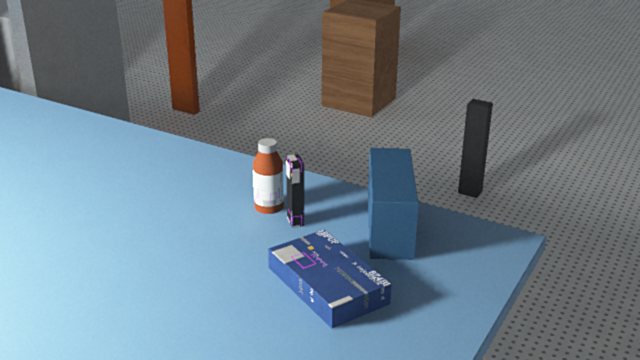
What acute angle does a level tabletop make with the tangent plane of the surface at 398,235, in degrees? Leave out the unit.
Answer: 90
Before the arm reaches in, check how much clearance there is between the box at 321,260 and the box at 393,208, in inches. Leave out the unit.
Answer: 1.7
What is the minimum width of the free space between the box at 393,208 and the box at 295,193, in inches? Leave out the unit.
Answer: 4.1
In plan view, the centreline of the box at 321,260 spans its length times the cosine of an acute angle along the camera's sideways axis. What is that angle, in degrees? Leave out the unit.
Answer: 57
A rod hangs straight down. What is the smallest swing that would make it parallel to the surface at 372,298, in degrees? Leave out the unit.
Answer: 0
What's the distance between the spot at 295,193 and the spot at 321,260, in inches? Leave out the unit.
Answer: 6.1
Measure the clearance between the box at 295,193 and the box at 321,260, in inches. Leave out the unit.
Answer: 2.9
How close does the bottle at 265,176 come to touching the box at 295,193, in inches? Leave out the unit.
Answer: 1.0
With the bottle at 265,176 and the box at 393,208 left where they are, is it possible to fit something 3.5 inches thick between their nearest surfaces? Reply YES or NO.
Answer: YES
